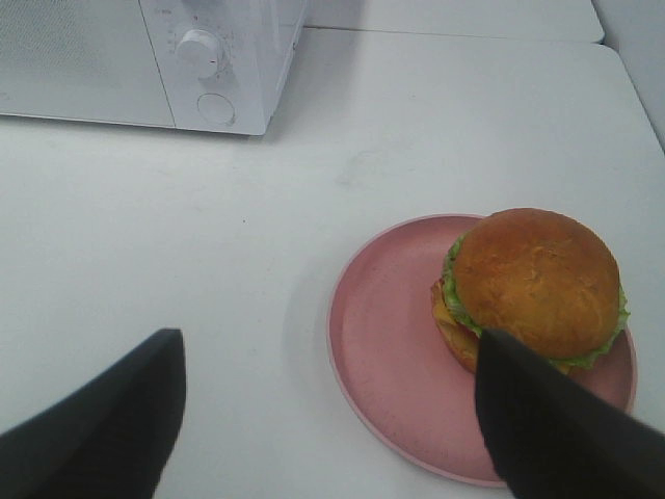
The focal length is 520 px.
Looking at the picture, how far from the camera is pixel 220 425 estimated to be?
0.349 metres

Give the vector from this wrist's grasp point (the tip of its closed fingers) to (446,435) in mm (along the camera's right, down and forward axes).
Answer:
(74, 103, 222)

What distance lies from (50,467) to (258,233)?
39.8 centimetres

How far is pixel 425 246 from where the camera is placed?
1.423 ft

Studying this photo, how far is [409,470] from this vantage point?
1.083ft

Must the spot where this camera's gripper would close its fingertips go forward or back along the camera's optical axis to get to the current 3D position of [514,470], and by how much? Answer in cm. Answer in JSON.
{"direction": "back", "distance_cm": 1.9}

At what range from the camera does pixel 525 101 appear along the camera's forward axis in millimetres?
590

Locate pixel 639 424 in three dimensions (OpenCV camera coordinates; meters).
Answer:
(0.047, 0.030, 0.080)

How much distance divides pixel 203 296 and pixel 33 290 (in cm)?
13.7

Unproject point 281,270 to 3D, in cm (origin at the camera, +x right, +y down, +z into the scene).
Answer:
(-4.3, 3.4, 43.3)

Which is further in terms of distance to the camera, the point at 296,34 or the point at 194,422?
the point at 296,34

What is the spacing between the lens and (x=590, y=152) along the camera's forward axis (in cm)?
53.2

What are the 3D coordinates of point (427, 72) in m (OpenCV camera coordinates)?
(0.115, -0.190, 0.630)

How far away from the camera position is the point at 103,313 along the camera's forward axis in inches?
16.05

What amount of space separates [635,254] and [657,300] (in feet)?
0.156

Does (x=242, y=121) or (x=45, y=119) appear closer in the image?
(x=242, y=121)

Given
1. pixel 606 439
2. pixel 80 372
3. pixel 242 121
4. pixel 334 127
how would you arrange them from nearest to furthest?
pixel 606 439, pixel 80 372, pixel 242 121, pixel 334 127

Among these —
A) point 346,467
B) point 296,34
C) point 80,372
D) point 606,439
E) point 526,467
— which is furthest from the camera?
point 296,34

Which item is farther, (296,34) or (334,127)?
(296,34)

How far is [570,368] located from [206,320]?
0.260m

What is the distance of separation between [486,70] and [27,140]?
20.55 inches

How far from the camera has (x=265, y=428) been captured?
348 millimetres

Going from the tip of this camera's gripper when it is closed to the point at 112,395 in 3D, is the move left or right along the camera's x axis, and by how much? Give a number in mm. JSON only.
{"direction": "left", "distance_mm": 36}

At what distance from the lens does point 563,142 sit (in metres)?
0.542

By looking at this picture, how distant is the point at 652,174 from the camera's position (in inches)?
20.15

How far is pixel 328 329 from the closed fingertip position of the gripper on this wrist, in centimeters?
25.5

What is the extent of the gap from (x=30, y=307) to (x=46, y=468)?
1.320 ft
